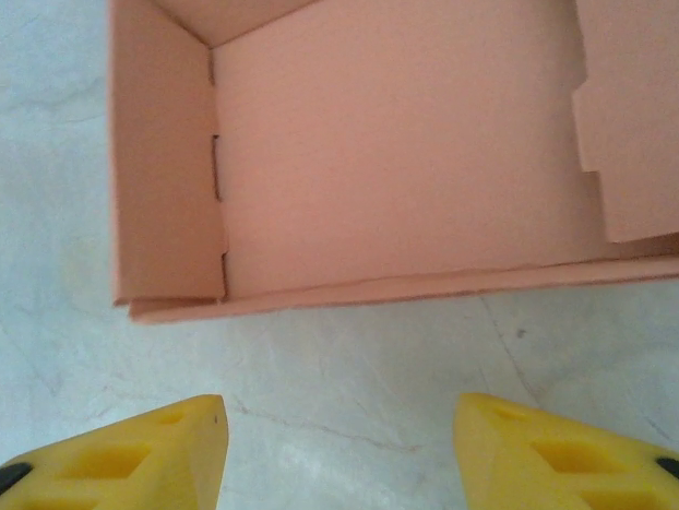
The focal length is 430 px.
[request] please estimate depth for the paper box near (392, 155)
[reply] 130 millimeters from the camera.
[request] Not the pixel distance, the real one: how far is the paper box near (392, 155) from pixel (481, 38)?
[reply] They're about 40 millimeters apart.
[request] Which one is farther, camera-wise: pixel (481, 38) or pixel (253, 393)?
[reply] I'd go with pixel (253, 393).
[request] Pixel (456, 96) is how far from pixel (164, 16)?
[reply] Looks like 103 millimeters.
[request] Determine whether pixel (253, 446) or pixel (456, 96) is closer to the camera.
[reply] Pixel (456, 96) is closer.
